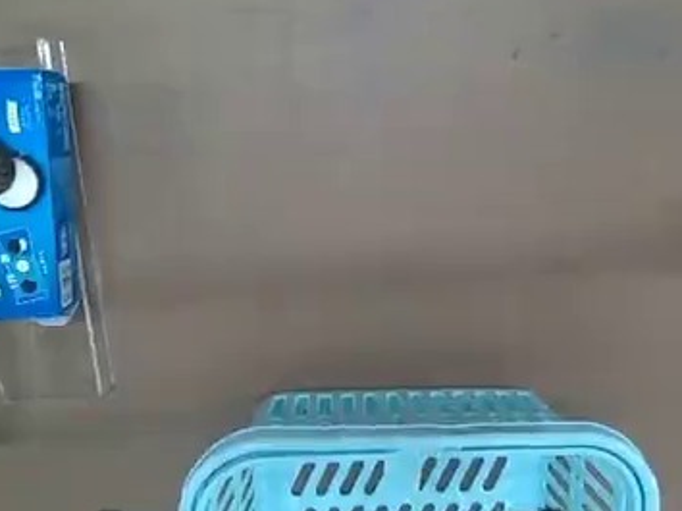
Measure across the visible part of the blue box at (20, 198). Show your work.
Actual span ≈ 17.4 cm
Edges: (10, 70), (30, 317)
Span in pixels = √((30 - 10)² + (317 - 70)²) = 248 px
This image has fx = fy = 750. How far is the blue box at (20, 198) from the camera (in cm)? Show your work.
Distance from the camera = focal length × actual span / span in pixels = 750 × 17.4 / 248 = 52.6 cm
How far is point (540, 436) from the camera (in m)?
0.490
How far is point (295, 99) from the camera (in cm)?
60.1
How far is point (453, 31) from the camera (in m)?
0.596
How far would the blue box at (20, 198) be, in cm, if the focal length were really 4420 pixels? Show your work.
Distance from the camera = focal length × actual span / span in pixels = 4420 × 17.4 / 248 = 310.1 cm
